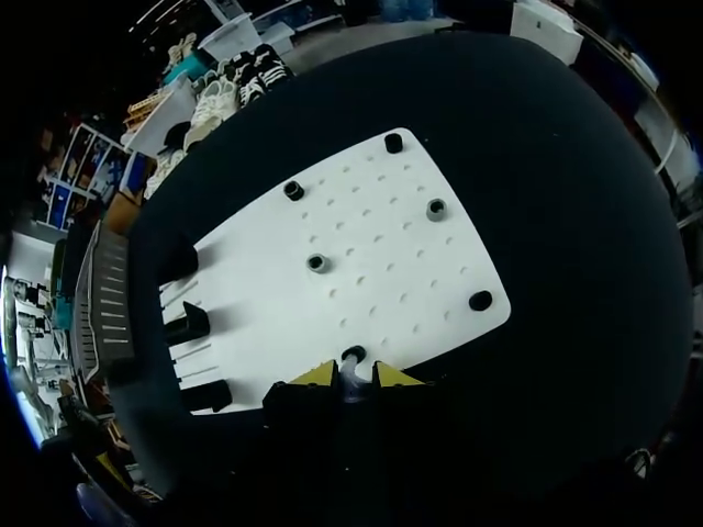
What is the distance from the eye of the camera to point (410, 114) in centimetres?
16.2

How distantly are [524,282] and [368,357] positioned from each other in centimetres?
11.4

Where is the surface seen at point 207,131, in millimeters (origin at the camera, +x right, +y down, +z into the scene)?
(-452, -438, 491)

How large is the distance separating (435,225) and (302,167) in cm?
12.0

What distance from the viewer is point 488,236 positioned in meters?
0.135

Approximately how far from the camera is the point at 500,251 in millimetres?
131

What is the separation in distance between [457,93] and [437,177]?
0.117 metres

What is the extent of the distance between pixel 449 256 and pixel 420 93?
165 millimetres

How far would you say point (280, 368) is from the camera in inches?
5.82

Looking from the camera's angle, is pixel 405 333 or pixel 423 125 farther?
pixel 423 125

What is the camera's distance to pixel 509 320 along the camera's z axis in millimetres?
124

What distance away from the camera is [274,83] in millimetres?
488

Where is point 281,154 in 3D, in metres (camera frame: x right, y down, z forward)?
(-0.069, -0.113, 0.187)

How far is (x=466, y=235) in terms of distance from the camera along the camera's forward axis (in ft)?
0.430

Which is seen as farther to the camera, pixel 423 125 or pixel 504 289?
pixel 423 125

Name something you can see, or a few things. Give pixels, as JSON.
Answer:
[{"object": "small pale earbud", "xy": [349, 363]}]

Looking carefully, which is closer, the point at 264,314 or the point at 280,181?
the point at 264,314

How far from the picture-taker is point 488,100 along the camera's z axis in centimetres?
14.8
